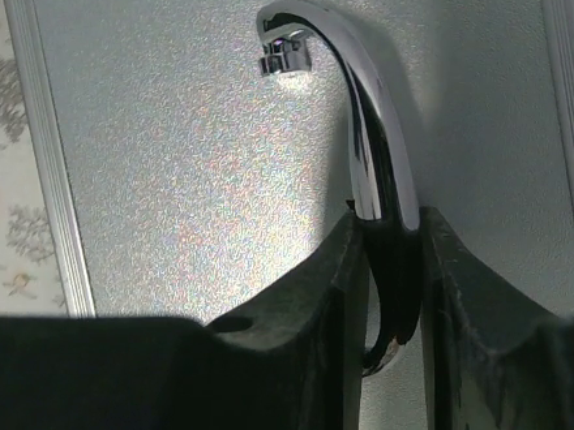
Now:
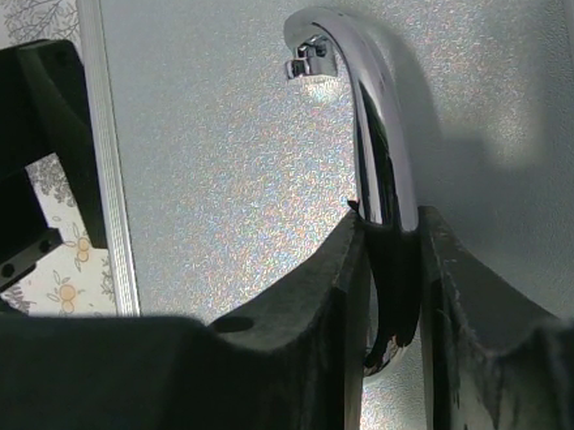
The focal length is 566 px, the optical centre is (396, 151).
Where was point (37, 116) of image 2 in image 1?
moved
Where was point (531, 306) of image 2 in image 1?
on the gripper
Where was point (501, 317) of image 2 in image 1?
on the gripper
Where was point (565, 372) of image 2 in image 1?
on the gripper
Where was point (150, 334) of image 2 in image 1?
on the gripper
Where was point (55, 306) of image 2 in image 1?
out of view
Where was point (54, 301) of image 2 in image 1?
out of view
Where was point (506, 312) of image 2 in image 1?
on the gripper
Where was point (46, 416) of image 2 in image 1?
on the gripper
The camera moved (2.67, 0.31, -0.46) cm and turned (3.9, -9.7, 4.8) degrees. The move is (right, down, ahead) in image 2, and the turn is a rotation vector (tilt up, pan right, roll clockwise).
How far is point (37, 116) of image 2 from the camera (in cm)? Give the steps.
Same point in image 1: it moved, so can't triangulate
Depth: about 24.9 cm
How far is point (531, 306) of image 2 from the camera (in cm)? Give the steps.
Same point in image 1: it moves with the camera, so can't triangulate
Depth: about 8.2 cm
